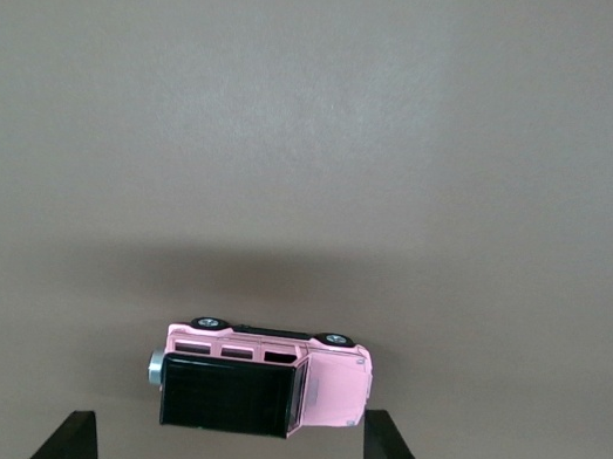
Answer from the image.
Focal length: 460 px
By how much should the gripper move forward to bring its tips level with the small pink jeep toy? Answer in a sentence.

To be level with the small pink jeep toy, the gripper must still advance 0.080 m.

